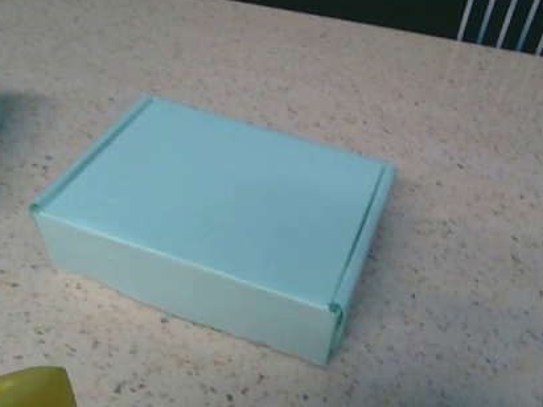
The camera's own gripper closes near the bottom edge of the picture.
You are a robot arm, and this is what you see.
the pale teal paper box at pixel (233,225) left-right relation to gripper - Left
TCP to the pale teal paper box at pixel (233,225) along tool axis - 14.2 cm
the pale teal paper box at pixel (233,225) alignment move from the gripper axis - Left by 4.3 cm and down by 4.4 cm
